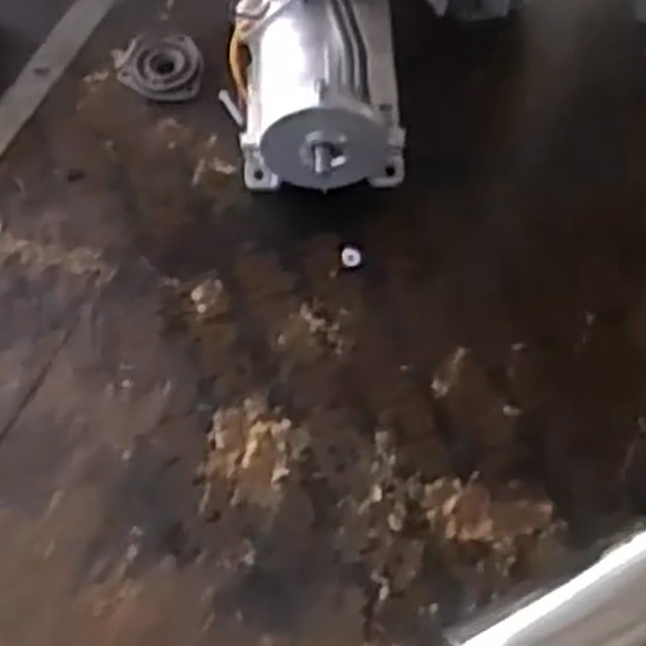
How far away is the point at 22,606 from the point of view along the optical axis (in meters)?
0.62

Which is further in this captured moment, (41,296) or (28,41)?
(28,41)

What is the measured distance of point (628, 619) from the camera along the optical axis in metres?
0.52

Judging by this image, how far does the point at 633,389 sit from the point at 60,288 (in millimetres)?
404

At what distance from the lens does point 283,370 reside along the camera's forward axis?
690 millimetres

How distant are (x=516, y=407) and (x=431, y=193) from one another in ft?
0.57

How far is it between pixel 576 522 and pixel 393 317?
0.599 ft

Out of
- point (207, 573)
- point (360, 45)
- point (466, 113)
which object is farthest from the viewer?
point (466, 113)

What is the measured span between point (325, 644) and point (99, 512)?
0.17 meters

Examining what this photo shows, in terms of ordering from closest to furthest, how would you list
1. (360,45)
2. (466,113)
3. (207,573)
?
(207,573)
(360,45)
(466,113)

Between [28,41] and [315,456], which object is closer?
[315,456]

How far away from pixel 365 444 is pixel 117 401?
0.17 metres

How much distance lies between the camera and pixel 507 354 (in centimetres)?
68.6

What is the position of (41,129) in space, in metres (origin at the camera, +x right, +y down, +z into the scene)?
(-0.222, -0.152, 0.795)

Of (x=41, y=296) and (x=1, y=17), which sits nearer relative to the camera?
(x=41, y=296)

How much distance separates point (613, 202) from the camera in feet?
2.41

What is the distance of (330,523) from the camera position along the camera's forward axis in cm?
63.6

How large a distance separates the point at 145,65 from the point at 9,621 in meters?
0.43

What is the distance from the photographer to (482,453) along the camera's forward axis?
65.3cm

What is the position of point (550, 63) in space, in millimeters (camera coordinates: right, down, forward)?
(191, -218, 836)

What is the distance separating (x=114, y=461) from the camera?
0.67 metres

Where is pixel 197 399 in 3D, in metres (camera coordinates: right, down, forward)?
(-0.083, 0.051, 0.674)

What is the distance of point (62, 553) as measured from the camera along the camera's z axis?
63.7 cm
